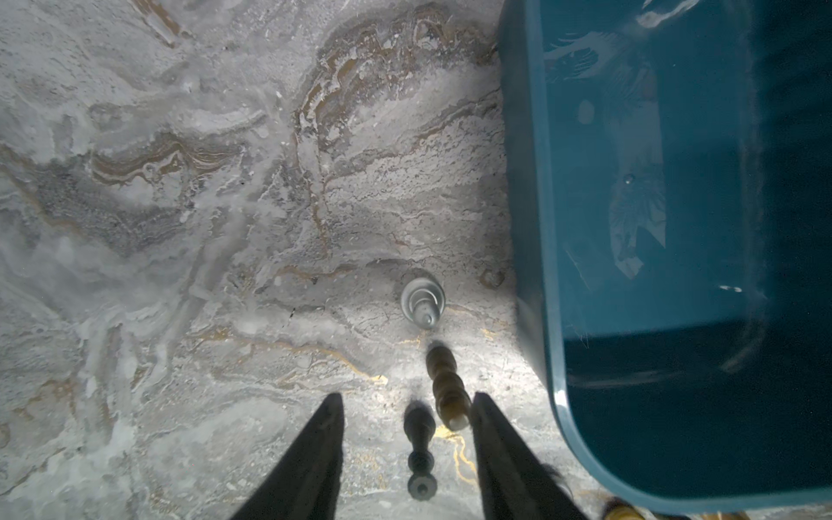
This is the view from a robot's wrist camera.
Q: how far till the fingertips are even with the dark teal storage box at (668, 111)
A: about 11.4 centimetres
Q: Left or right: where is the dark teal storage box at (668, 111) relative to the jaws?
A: right
